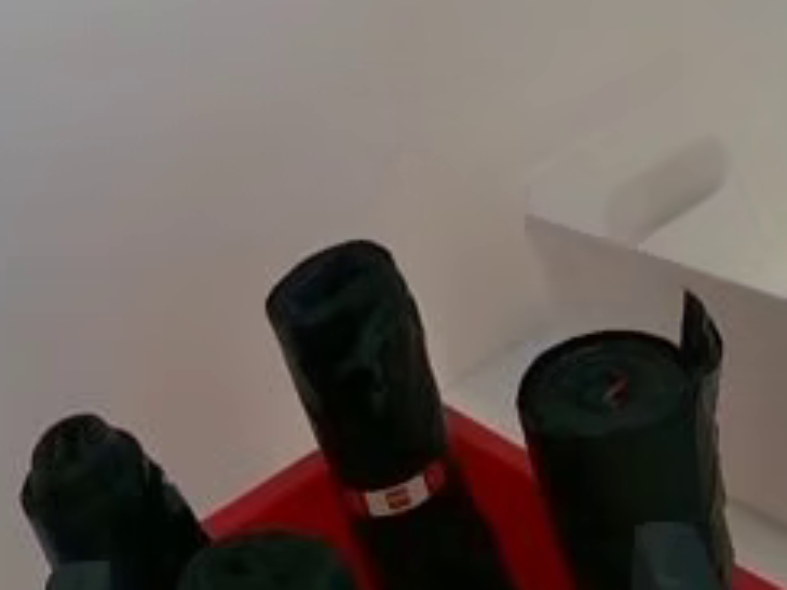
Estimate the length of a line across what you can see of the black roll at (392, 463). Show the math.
Real span ≈ 3.8 cm
Edge pixels: (337, 485), (446, 443)
Span in the image = √((446 − 337)² + (485 − 443)²) = 117 px
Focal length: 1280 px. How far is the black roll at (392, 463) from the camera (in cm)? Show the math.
Distance from the camera = focal length × real span ÷ span in the image = 1280 × 3.8 ÷ 117 = 41.6 cm
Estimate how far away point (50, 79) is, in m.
0.502
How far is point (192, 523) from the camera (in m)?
0.367
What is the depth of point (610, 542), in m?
0.308
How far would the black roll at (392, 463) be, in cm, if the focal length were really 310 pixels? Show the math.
Distance from the camera = focal length × real span ÷ span in the image = 310 × 3.8 ÷ 117 = 10.1 cm
